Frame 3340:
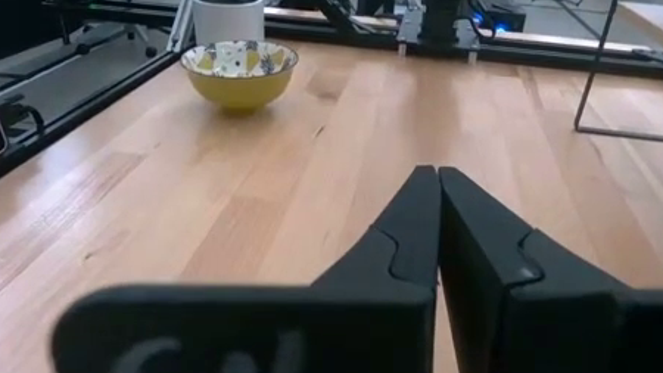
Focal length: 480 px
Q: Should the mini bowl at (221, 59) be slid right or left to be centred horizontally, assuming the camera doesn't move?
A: Right
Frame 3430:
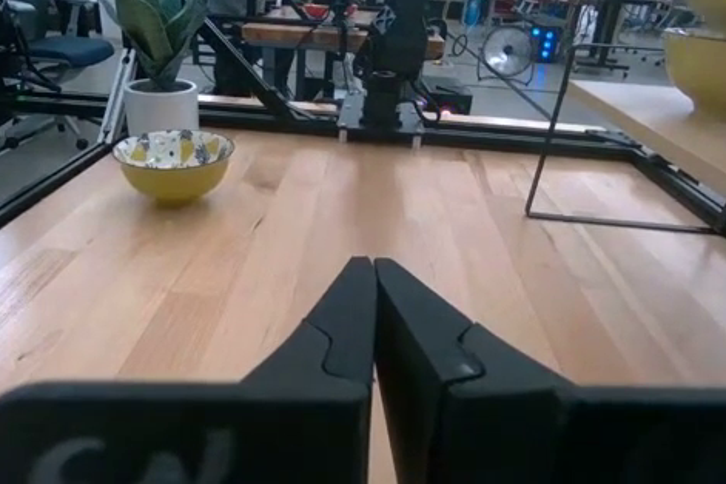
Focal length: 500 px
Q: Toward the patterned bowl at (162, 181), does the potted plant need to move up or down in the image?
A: Down
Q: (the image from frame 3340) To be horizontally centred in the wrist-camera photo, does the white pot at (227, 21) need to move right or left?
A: Right
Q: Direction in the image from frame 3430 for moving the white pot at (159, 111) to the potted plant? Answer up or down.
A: Up
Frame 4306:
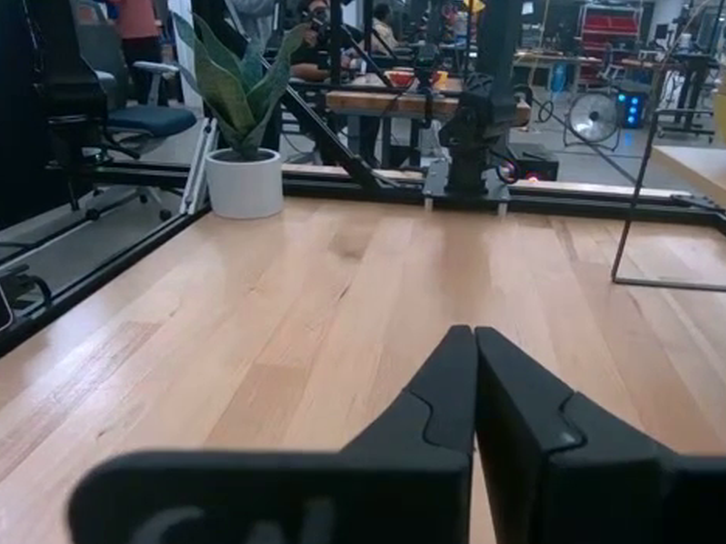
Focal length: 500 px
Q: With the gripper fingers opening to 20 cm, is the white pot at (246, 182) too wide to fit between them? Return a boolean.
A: False
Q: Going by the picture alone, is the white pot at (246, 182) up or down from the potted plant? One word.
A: Down
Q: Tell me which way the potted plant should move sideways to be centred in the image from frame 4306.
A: Right
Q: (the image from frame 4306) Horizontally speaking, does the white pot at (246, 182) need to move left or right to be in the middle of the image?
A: Right
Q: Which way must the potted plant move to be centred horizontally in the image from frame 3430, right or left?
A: Right
